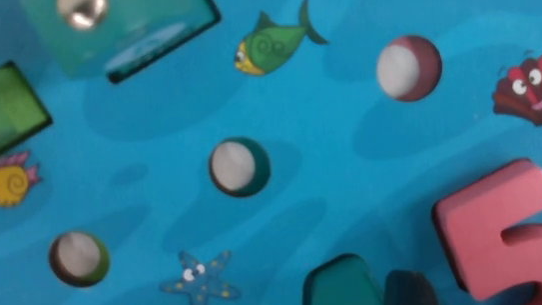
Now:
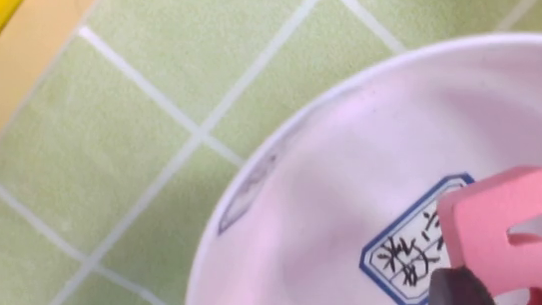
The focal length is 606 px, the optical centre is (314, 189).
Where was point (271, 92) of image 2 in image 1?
out of view
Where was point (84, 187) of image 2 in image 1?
out of view
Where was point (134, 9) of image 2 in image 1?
out of view
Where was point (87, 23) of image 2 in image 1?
out of view
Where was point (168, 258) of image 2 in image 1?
out of view
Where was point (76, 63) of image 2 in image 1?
out of view
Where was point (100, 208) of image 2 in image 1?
out of view
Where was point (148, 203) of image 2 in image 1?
out of view
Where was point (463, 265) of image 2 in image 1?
moved
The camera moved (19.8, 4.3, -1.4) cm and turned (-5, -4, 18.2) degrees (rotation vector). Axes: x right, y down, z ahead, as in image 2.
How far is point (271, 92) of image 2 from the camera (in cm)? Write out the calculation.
Same point in image 1: out of view, so can't triangulate
Depth by eye ≈ 15.7 cm
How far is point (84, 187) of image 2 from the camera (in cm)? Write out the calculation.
Same point in image 1: out of view, so can't triangulate
Depth by eye ≈ 16.5 cm
